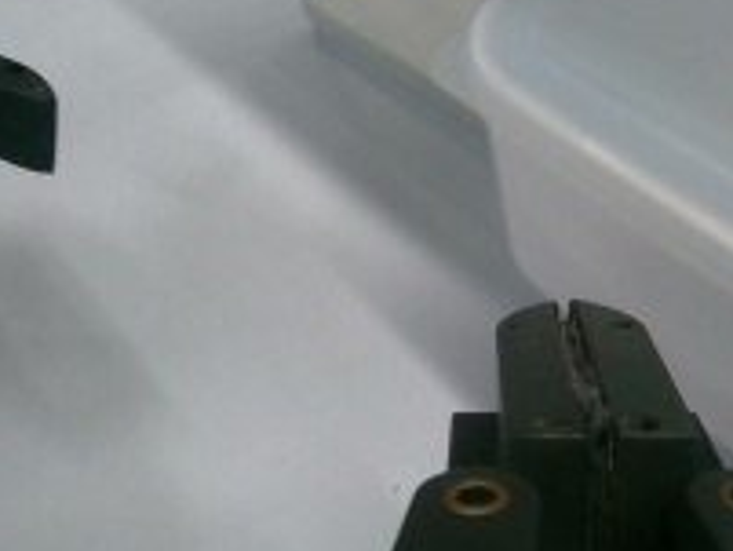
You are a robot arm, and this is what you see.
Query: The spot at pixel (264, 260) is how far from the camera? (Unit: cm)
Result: About 24 cm
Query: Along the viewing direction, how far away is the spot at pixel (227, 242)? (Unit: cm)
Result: About 25 cm
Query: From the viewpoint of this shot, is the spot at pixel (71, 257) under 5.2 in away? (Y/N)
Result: N
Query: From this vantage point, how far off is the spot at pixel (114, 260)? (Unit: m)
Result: About 0.26 m
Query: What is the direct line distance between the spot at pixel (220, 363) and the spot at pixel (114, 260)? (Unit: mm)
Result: About 59 mm
